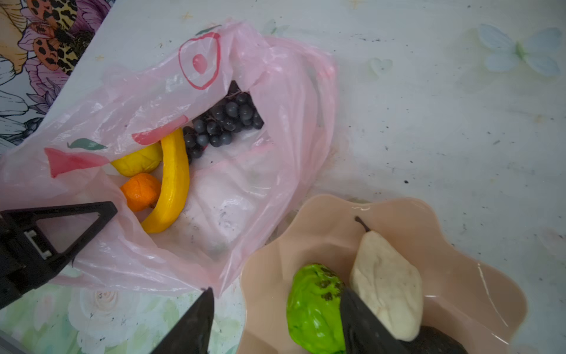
From the viewpoint of this photo, the surface at (x=132, y=219) is 24.8 cm away.
From the viewpoint of this photo, the banana at (x=174, y=183) is 26.7 cm away.
From the viewpoint of this photo, the surface at (x=177, y=57) is 20.9 cm away.
From the viewpoint of this photo, the surface at (x=451, y=129) is 27.1 cm away.
From the viewpoint of this photo, the plastic bag at (x=242, y=199) is 28.9 cm away.
From the viewpoint of this photo, the dish at (x=325, y=211) is 21.5 cm away.
